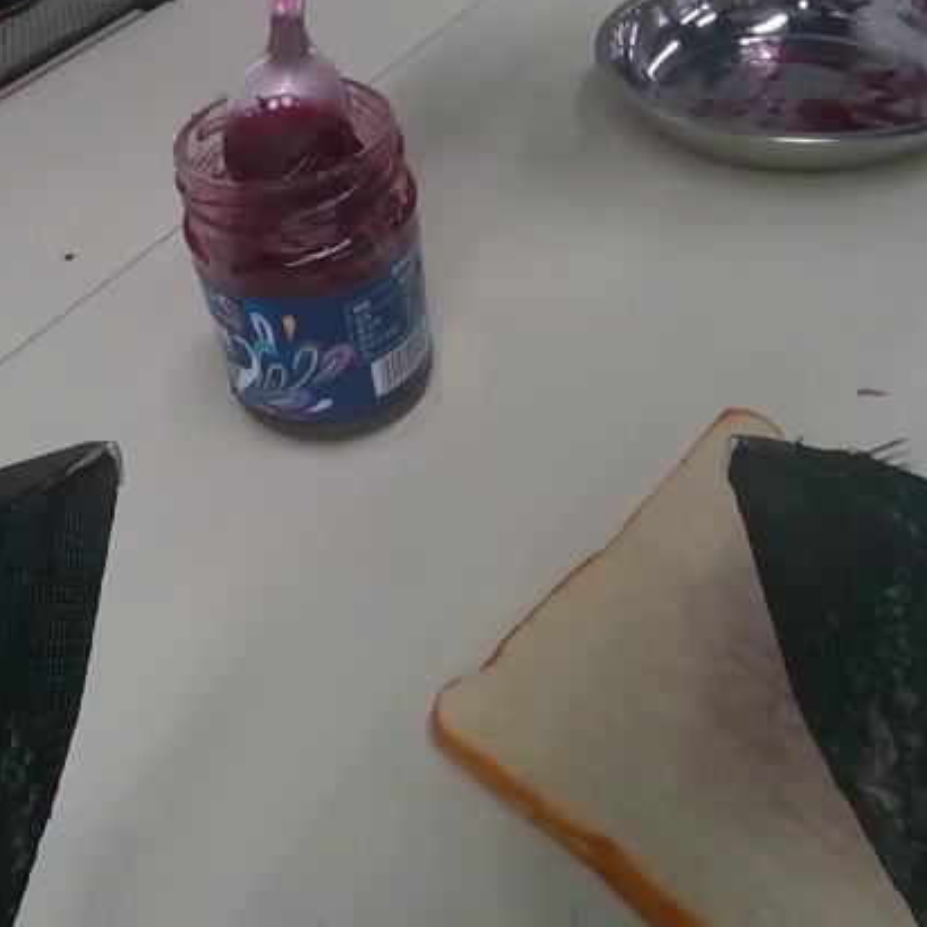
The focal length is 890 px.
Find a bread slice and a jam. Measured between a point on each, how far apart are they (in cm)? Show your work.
Bread slice: pixel (631, 718), depth ≈ 16.0 cm
Jam: pixel (300, 196), depth ≈ 18.9 cm
Offset in the image plane ≈ 11.8 cm
Depth offset = 18.9 − 16.0 = 2.9 cm
Distance = √(offset in the image plane² + depth offset²) = √(11.8² + 2.9²) = 12.2 cm
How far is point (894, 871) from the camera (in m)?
0.072
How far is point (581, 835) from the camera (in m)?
0.150
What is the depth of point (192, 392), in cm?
26.0
